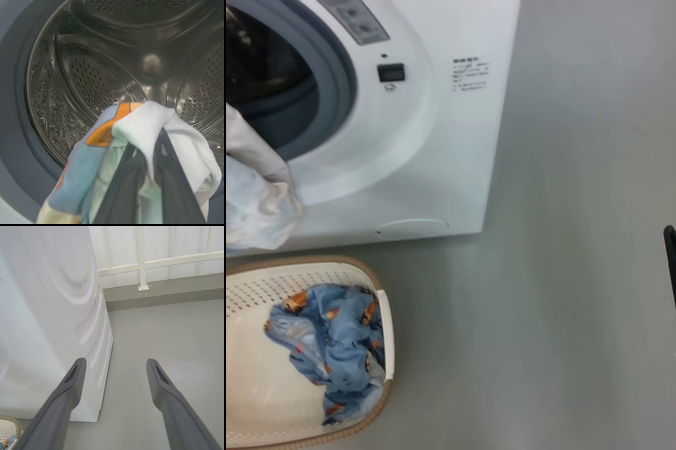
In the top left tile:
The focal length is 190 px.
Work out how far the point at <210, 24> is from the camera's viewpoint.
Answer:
0.370 m
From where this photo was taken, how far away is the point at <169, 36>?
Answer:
0.403 m
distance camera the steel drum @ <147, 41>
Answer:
0.422 m
